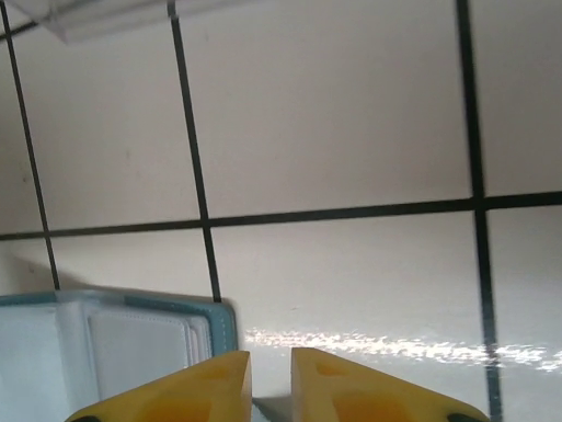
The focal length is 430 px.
I need to know: is the surface at 415,158 over 0.2 metres from the camera? Write 1 for yes and 0 for no. -> 0
Which would the camera see as farther away: the surface at 7,178 or the surface at 499,399? -> surface at 7,178
From the camera, how far is the surface at 496,392 (m)? Just the number. -> 0.139
